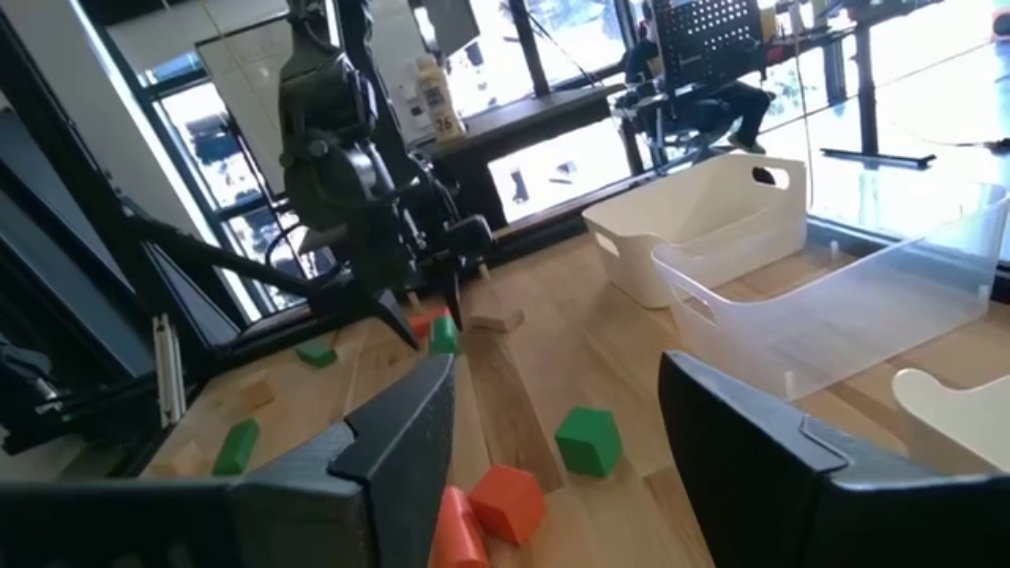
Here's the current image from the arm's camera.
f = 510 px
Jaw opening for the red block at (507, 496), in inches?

1.7 in

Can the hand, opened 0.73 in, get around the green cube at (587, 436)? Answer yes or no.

no

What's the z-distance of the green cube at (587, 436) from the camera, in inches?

12.6 in

